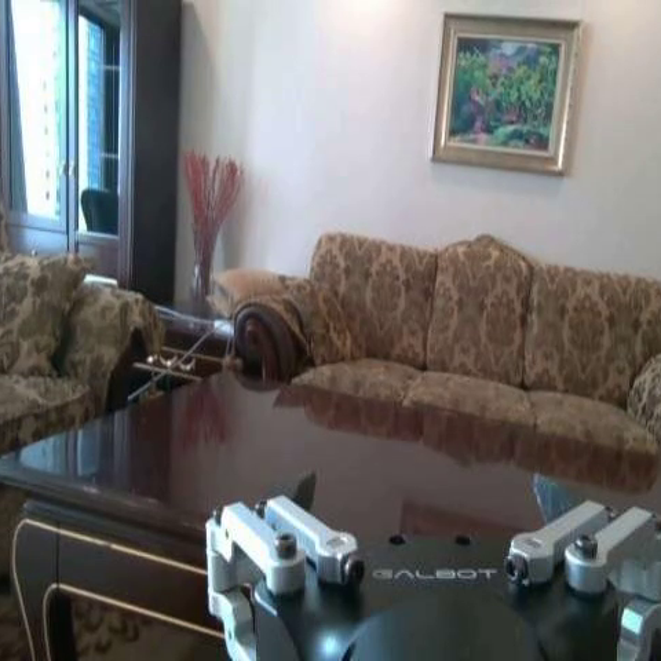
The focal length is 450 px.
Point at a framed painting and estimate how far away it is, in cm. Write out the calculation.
Location: (504, 116)
Endpoints: (439, 86), (572, 98)
Apparent size = √((572 - 439)² + (98 - 86)²) = 134 px
True size ≈ 76.7 cm
Depth = focal length · true size / apparent size = 450 · 76.7 / 134 = 257.6 cm
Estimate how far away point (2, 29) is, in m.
2.838
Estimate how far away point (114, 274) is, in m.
2.645
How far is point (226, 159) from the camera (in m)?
3.012
